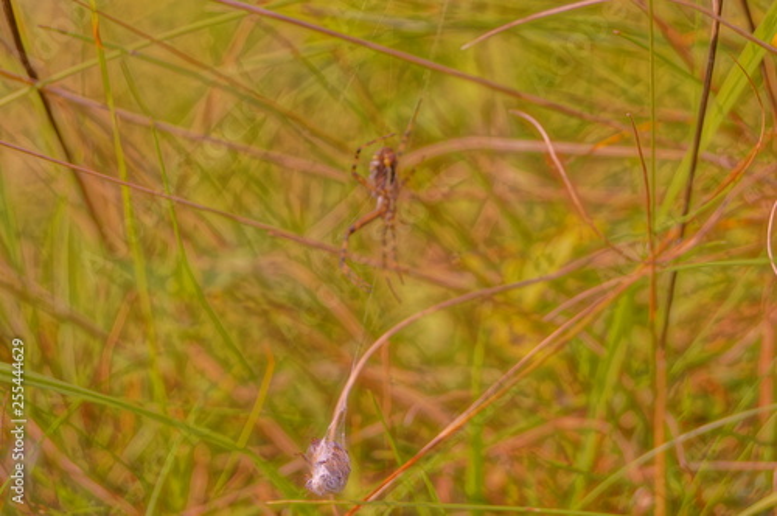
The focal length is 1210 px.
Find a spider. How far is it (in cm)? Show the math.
Location: (383, 199)
Endpoints: (359, 286), (418, 101)
Size in pixels = √((418 − 359)² + (286 − 101)²) = 194 px
Real size ≈ 3.8 cm
Distance = focal length × real size / size in pixels = 1210 × 3.8 / 194 = 23.7 cm
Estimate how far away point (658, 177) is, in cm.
24.8
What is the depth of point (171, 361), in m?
0.23
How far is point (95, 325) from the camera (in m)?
0.23
